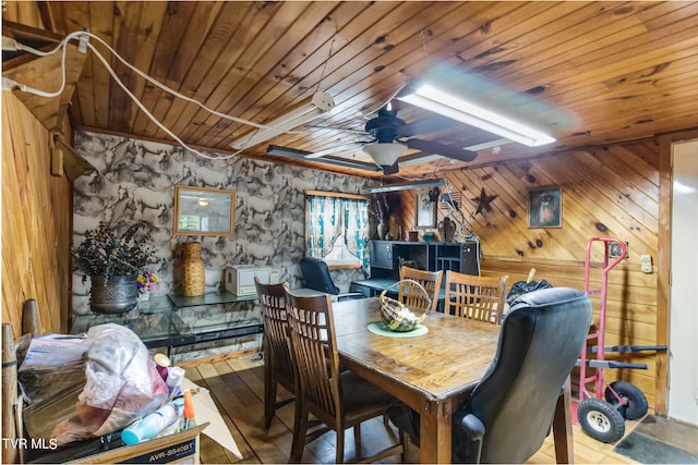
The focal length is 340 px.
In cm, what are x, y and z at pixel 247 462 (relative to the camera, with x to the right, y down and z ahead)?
(-60, 135, 199)

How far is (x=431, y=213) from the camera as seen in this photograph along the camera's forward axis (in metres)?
4.56

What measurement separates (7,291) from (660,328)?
12.6ft

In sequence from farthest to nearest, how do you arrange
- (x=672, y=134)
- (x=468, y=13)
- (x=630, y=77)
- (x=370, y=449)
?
(x=672, y=134)
(x=370, y=449)
(x=630, y=77)
(x=468, y=13)

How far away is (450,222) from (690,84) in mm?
2472

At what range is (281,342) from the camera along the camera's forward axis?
6.91 feet

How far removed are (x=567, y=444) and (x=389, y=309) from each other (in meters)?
1.11

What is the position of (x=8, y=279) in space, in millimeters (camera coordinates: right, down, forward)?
(-993, 137, 986)

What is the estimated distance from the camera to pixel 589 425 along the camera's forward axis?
2346 millimetres

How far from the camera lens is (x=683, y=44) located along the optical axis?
1449mm

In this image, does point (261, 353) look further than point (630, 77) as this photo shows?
Yes

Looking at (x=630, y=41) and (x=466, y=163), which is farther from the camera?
(x=466, y=163)

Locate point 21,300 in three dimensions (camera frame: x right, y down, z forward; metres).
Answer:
(-1.09, 0.23, 1.13)

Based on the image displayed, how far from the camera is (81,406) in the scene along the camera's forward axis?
2.83ft

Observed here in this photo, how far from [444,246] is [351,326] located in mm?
2373

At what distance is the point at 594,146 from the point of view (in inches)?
119

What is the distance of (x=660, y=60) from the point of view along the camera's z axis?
1590 millimetres

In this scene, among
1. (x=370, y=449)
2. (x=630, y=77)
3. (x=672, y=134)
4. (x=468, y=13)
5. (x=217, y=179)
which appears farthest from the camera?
(x=217, y=179)

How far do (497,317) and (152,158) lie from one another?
10.9 feet

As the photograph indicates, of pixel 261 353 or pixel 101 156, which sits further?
pixel 261 353

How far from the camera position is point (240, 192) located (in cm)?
371

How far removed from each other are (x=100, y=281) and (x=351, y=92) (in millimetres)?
2098

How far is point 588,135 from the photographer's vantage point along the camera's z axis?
2.77 m
